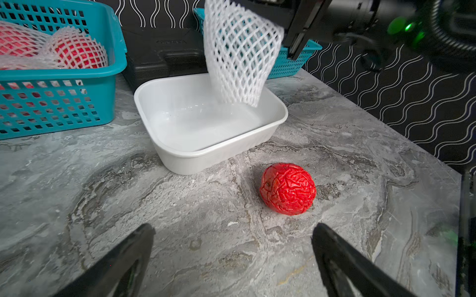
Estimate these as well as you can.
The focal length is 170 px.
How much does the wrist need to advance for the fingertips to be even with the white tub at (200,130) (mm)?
222
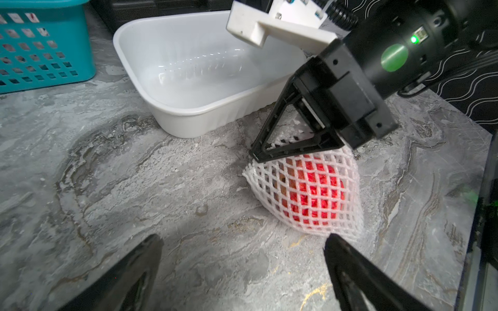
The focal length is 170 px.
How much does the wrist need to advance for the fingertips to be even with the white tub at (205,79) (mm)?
239
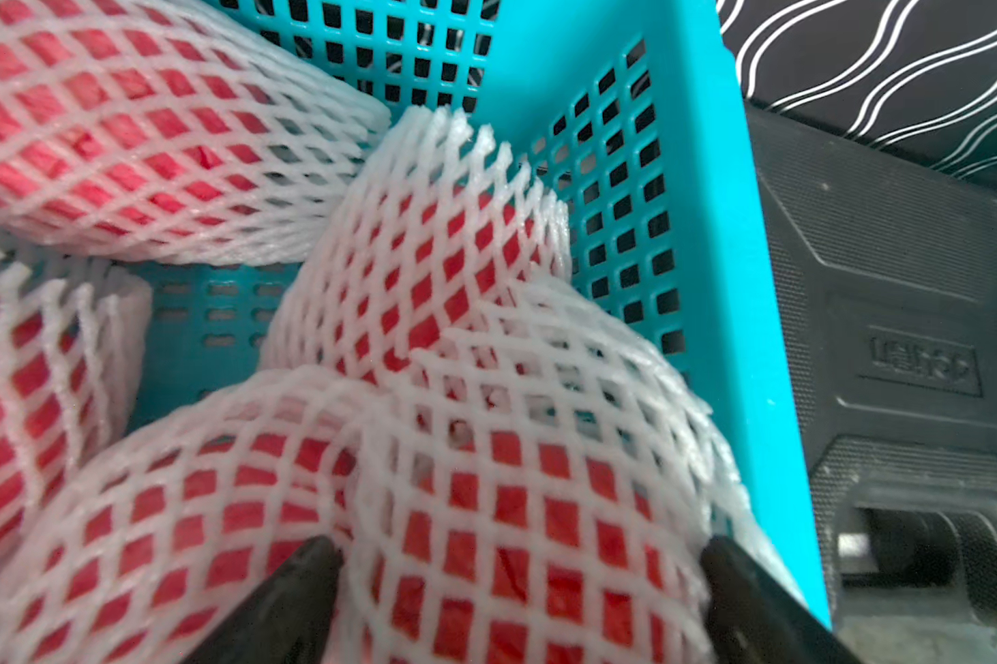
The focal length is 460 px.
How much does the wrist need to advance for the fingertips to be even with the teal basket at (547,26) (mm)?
120
